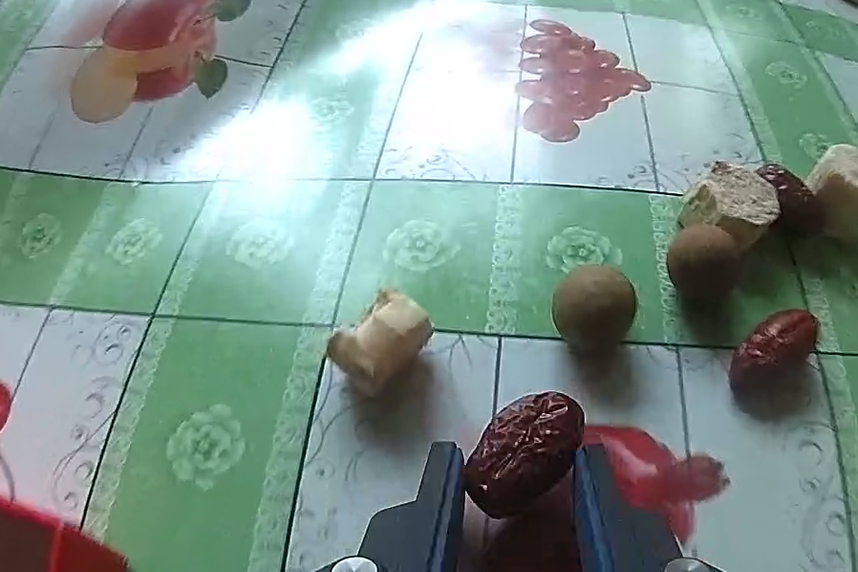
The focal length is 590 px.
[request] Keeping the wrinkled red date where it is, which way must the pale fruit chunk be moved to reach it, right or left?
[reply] right
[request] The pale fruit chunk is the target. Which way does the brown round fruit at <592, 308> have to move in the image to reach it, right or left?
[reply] left
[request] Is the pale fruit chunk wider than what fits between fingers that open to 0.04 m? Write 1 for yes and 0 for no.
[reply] 0
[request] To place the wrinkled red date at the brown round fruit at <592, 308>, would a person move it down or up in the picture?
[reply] up
